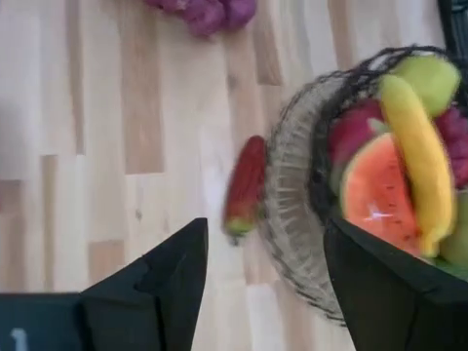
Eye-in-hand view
(1) Using a camera-centered coordinate system with x right, y down, z forward, where is the yellow banana, in inches?
Solution: 7.6, -0.6, 12.5
(2) What would the camera-frame (x right, y down, z forward) coordinates of the watermelon slice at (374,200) be, in inches, if you shifted the origin to the gripper's fingertips?
Solution: 5.2, 0.2, 8.5
